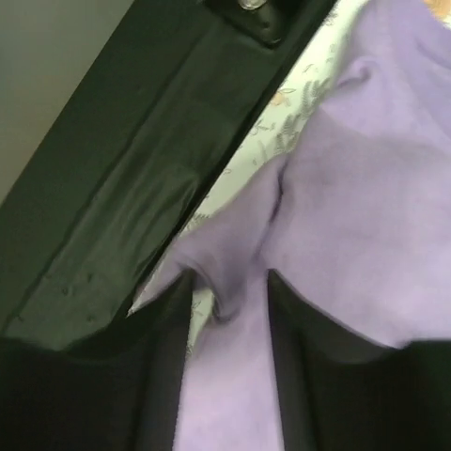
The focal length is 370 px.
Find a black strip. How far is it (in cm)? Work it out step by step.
Position in the image: (174, 91)
Opposite edges: (58, 117), (194, 208)
Size in pixels = sqrt((194 - 58)**2 + (208 - 117)**2) = 164 px
Actual size ~ 12.3 cm
Depth = focal length * actual size / size in pixels = 370 * 12.3 / 164 = 27.8 cm
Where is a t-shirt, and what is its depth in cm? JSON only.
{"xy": [394, 218], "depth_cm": 26.6}
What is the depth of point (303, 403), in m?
0.073
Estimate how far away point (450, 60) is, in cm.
27.4
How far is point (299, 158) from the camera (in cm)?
26.3
